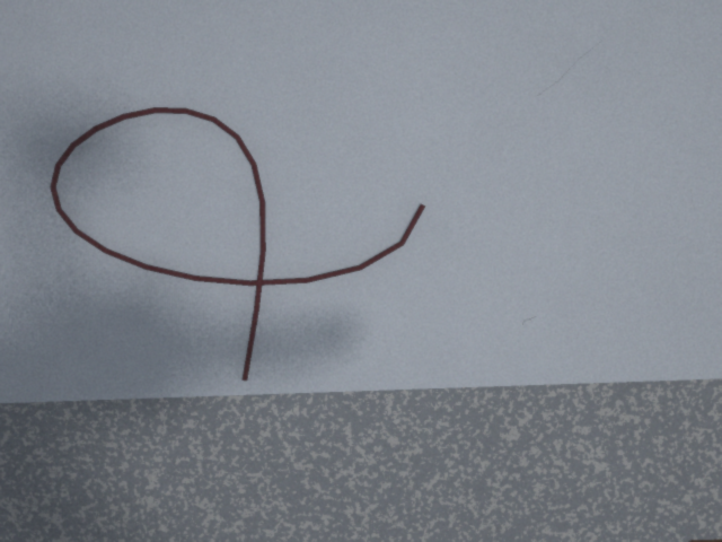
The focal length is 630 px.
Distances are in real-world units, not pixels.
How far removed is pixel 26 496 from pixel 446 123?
353 mm

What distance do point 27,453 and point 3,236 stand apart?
13.8cm

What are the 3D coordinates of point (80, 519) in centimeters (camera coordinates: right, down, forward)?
(-18.1, 16.1, 40.7)

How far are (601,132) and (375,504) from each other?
26.8cm

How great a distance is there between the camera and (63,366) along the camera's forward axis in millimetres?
390

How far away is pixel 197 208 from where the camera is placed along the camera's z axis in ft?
1.227

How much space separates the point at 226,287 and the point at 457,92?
0.179m

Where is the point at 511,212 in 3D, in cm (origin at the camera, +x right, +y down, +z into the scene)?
(9.0, -3.5, 37.5)

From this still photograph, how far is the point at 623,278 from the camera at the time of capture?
381 millimetres

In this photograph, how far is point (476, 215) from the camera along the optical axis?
0.375 meters

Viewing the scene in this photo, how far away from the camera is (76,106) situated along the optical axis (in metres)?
0.365

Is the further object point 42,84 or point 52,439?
point 52,439

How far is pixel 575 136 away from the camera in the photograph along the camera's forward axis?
1.206ft

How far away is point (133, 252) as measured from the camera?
1.241 feet

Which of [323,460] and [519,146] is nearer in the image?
[519,146]

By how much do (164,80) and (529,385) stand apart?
0.936 ft

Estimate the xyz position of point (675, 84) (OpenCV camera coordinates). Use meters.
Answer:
(0.181, -0.108, 0.363)

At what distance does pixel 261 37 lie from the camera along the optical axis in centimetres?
35.9

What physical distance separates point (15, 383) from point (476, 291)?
0.291 m

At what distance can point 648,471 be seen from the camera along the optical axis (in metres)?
0.402
